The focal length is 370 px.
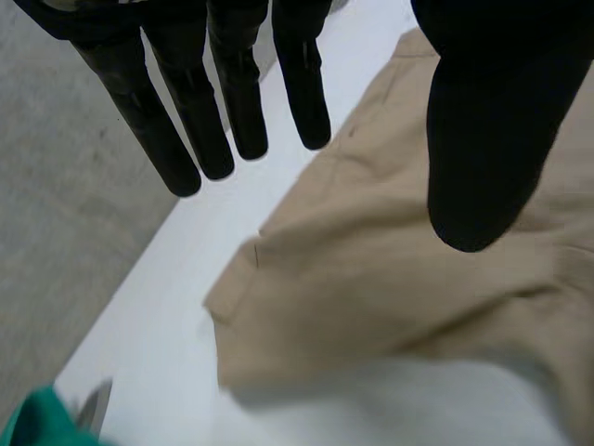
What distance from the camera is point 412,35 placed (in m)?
0.458

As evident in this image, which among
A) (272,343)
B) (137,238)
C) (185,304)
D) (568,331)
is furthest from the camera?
(137,238)

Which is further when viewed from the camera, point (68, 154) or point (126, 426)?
point (68, 154)

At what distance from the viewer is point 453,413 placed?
17.8cm

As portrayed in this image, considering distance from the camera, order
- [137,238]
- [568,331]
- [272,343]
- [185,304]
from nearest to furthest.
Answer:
[568,331] < [272,343] < [185,304] < [137,238]

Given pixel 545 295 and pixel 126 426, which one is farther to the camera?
pixel 126 426

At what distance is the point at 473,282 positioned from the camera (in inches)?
8.18

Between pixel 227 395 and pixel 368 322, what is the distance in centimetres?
13.1

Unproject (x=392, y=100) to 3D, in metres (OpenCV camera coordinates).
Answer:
(0.103, -0.136, 0.395)

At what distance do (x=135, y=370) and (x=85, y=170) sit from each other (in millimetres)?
341

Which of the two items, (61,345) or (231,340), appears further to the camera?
(61,345)

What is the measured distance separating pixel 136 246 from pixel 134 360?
25.7 cm

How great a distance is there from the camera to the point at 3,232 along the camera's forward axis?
1.633 ft

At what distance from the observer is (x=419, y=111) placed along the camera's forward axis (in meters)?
0.347

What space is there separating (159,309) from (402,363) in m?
0.335

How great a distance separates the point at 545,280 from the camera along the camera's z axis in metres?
0.187

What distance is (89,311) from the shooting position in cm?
56.7

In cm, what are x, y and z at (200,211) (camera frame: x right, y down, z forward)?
(-15.7, -2.4, 58.5)

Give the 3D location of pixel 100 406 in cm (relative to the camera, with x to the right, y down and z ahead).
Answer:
(-21.0, 19.3, 38.5)

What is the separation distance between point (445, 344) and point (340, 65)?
473mm

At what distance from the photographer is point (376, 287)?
24.7cm

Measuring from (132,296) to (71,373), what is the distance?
0.128 m

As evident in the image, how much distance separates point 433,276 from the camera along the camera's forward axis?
8.90 inches
